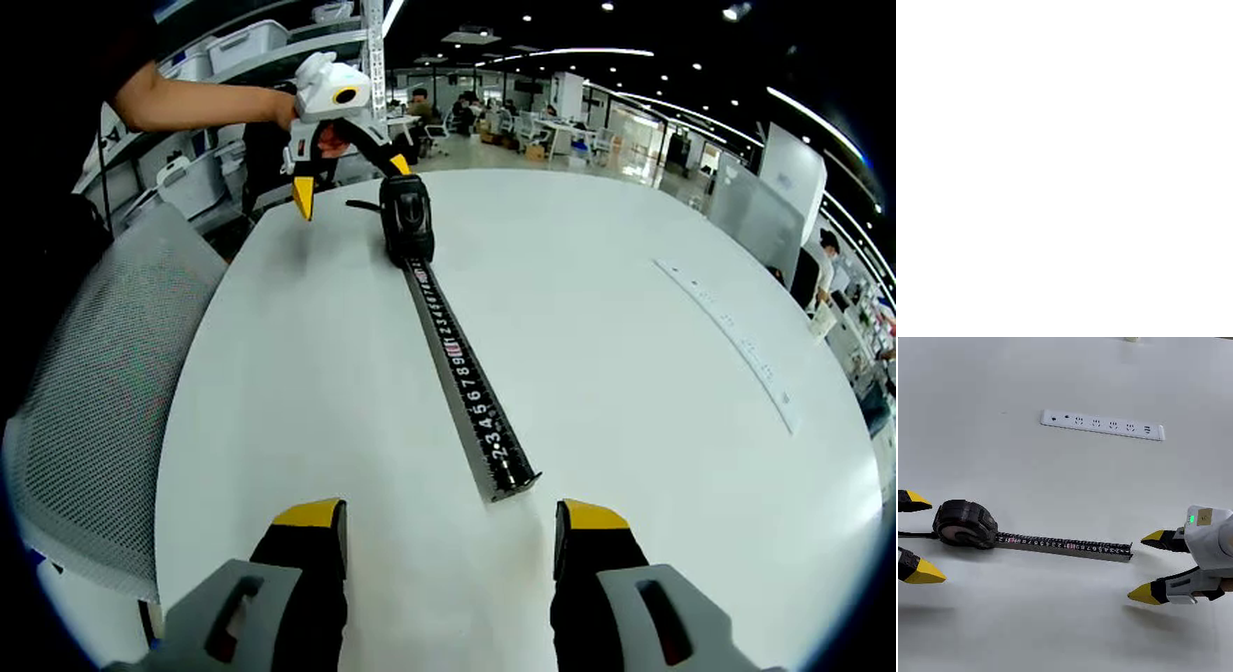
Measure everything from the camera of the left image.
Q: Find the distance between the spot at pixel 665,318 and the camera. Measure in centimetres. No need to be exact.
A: I'd say 25cm.
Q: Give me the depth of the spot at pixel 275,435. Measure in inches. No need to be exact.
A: The spot at pixel 275,435 sits about 7in away.
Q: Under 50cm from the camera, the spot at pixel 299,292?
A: yep
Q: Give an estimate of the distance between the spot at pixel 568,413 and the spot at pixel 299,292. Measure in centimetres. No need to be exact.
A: 27cm or so.
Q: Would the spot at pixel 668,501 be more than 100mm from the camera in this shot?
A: yep
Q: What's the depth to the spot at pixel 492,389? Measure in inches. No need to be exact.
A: Approximately 7in.
